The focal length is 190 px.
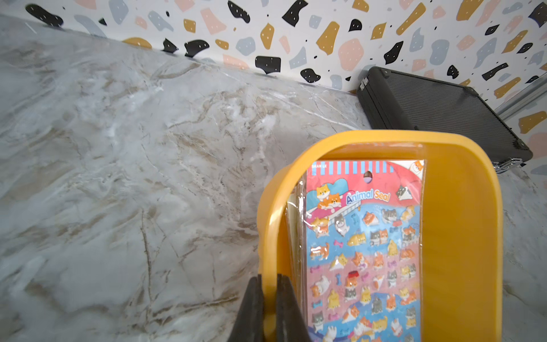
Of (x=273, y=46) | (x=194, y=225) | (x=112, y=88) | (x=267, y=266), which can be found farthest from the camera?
(x=273, y=46)

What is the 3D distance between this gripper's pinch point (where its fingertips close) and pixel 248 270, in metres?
0.122

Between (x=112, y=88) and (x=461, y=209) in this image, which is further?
(x=112, y=88)

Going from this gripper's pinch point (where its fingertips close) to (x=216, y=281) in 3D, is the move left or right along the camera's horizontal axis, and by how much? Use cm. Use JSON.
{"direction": "left", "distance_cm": 5.5}

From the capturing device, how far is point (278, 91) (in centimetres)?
37.1

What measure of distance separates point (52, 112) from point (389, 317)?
40.9cm

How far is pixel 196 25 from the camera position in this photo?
1.140 ft

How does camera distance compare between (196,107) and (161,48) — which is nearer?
(196,107)

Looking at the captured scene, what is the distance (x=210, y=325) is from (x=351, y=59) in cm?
49.2

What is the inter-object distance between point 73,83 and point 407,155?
41.1 cm

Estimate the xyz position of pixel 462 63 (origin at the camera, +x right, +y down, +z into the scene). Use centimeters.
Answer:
(43.6, -24.3, 43.6)

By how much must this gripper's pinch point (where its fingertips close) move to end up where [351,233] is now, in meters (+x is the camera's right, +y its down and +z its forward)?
(0.050, -0.018, 0.024)

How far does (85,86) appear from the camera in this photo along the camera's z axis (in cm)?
27.2

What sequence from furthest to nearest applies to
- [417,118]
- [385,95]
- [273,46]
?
[273,46] > [385,95] > [417,118]

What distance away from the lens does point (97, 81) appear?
28.2cm

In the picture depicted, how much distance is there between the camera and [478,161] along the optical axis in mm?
109

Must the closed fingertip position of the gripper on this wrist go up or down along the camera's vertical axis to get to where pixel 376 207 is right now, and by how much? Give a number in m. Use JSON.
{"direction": "up", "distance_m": 0.032}

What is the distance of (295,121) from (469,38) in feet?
1.338

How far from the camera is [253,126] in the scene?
31.0 centimetres

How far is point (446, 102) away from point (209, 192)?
1.573 ft

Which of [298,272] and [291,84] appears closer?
[298,272]

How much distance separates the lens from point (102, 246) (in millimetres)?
187

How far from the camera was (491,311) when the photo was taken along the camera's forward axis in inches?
4.93

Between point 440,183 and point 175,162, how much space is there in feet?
0.872

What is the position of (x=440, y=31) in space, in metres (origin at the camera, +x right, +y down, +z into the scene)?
(0.337, -0.272, 0.381)

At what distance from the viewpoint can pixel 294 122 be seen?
0.339 m

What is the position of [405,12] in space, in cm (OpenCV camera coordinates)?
(24.7, -28.3, 35.2)
